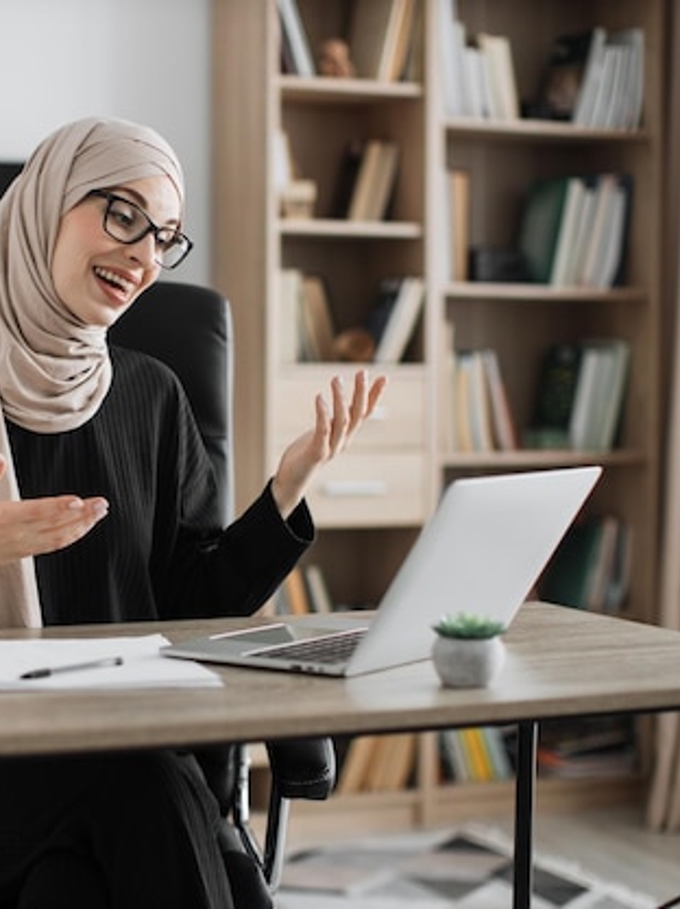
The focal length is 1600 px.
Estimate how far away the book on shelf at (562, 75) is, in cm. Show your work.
Edge pixels: (571, 33), (545, 119)
Real size ~ 22.1 cm
Apparent size = sqrt((571 - 545)**2 + (119 - 33)**2) = 90 px
Depth = focal length * real size / apparent size = 1600 * 22.1 / 90 = 392.9 cm
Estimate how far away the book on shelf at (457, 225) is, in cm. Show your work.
Edge pixels: (459, 169), (461, 280)
Real size ~ 26.8 cm
Apparent size = sqrt((461 - 459)**2 + (280 - 169)**2) = 111 px
Depth = focal length * real size / apparent size = 1600 * 26.8 / 111 = 386.3 cm
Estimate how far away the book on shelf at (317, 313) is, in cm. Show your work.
Edge pixels: (314, 276), (320, 361)
Real size ~ 20.1 cm
Apparent size = sqrt((320 - 314)**2 + (361 - 276)**2) = 85 px
Depth = focal length * real size / apparent size = 1600 * 20.1 / 85 = 378.4 cm
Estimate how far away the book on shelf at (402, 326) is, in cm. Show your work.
Edge pixels: (417, 278), (384, 365)
Real size ~ 21.7 cm
Apparent size = sqrt((417 - 384)**2 + (365 - 278)**2) = 93 px
Depth = focal length * real size / apparent size = 1600 * 21.7 / 93 = 373.3 cm
